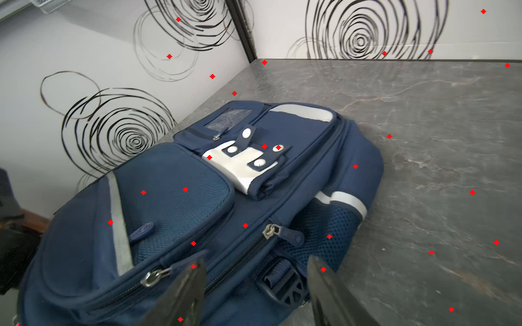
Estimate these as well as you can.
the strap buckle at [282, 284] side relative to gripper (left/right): right
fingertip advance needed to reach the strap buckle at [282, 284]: 3.0 cm
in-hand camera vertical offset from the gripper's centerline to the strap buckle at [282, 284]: down: 6.6 cm
